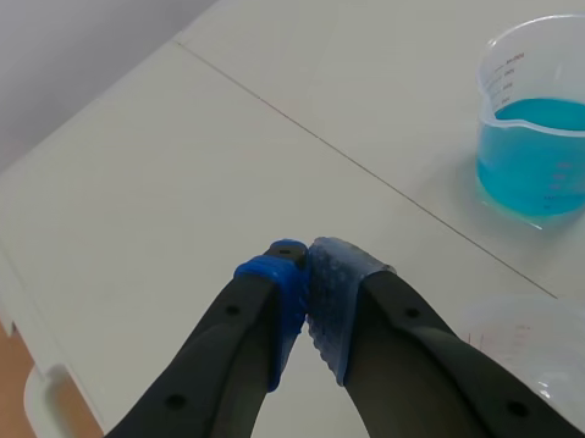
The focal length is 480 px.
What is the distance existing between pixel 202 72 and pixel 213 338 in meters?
0.421

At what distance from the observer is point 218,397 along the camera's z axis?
5.9cm

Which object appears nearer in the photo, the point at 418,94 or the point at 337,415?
the point at 337,415

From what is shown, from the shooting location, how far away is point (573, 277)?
28.4 cm

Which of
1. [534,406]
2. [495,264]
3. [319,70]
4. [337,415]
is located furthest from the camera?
[319,70]

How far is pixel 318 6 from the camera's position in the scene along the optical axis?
0.468 metres

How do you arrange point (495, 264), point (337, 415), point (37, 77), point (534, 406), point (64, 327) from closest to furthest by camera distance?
point (534, 406) < point (337, 415) < point (495, 264) < point (64, 327) < point (37, 77)

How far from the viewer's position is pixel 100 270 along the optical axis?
361mm

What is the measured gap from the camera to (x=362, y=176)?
1.161ft

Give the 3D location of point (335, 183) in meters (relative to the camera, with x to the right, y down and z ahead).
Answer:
(0.031, -0.026, 0.356)

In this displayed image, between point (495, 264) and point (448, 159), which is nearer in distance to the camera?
point (495, 264)

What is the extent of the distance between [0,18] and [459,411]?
596mm

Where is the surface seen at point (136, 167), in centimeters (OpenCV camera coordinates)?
(-13.5, -4.4, 41.1)

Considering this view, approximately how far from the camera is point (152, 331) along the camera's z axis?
0.324 meters

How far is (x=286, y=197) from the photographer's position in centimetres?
35.9

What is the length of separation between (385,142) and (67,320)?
271 mm

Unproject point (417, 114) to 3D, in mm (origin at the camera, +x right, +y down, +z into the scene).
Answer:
(94, -79, 373)

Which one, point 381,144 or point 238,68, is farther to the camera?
point 238,68

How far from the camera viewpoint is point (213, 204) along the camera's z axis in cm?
37.1

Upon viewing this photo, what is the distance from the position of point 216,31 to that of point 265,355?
455 mm

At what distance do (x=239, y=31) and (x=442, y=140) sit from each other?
0.237 meters

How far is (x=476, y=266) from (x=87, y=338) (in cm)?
26.7

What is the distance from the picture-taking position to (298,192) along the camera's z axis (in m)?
0.359
